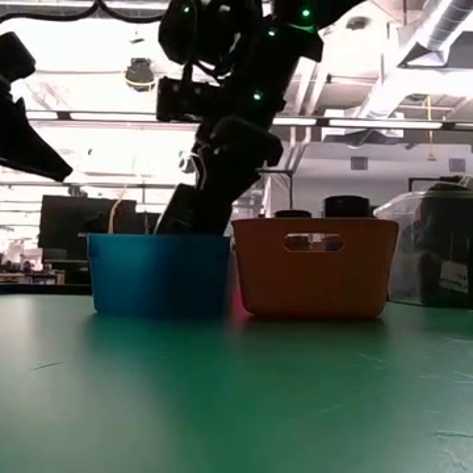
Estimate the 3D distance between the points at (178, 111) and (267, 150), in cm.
10.2
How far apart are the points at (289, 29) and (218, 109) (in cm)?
9.9
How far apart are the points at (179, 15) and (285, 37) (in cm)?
10.2
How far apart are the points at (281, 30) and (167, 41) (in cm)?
11.4
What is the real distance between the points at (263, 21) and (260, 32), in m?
0.010
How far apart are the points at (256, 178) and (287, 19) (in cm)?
17.4
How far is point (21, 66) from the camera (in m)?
0.421
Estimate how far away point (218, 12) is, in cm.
39.8
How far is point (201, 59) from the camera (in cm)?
42.4
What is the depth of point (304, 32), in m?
0.397
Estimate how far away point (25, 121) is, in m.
0.385
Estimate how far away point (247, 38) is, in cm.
40.2
